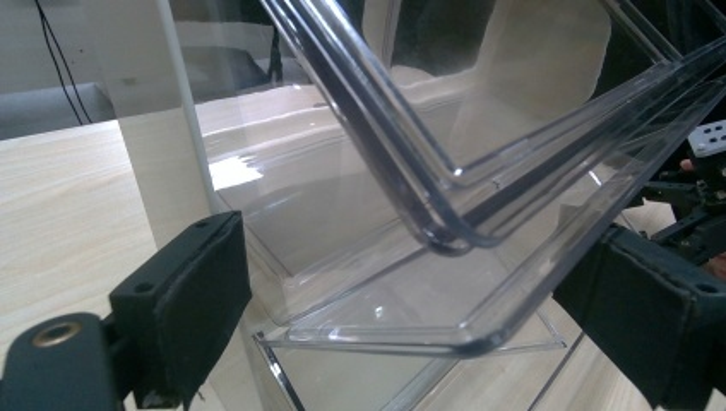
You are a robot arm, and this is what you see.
If I'm looking through this camera, how far away is the spot at <559, 331>? -> It's about 28.4 cm away.
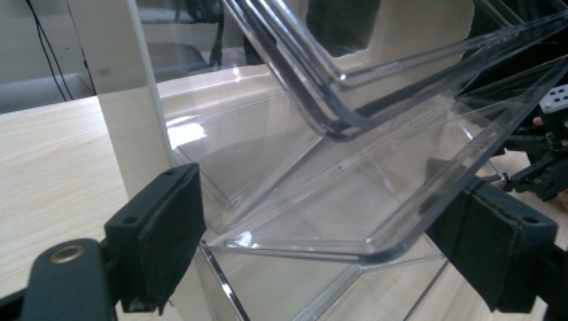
If I'm looking through this camera, how far away is the spot at <350, 301>? -> It's about 23.5 cm away.
